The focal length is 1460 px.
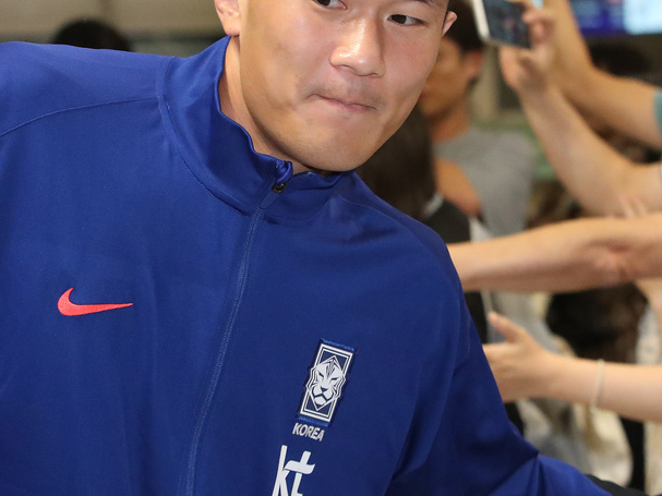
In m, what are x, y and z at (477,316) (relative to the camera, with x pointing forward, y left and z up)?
(3.37, -0.34, -0.16)

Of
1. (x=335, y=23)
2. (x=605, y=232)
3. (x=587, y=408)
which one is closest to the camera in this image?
(x=335, y=23)

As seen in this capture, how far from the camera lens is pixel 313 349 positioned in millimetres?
1737

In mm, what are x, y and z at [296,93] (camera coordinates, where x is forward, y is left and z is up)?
(1615, 39, 172)

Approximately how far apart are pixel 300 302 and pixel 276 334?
0.05 metres

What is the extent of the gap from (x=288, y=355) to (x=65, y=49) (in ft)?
1.48

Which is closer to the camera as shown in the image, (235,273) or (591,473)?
(235,273)

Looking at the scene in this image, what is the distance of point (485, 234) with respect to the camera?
373 cm

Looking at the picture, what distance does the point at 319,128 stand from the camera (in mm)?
1616

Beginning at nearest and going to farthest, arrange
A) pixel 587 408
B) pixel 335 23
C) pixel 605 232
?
pixel 335 23
pixel 605 232
pixel 587 408

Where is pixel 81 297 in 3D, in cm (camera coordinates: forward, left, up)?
(163, 28, -5)

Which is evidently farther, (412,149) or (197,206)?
(412,149)

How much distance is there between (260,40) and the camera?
163 centimetres

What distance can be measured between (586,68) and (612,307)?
0.77 metres

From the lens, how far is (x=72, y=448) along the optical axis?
1624 mm

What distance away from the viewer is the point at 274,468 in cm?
173

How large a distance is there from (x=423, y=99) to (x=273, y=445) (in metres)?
2.62

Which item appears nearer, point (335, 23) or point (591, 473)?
point (335, 23)

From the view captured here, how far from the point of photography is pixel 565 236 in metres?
3.08

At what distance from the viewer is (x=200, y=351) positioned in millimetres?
1657

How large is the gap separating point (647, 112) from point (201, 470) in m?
3.36

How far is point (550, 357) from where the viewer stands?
277 centimetres

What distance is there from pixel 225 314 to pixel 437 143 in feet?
9.23
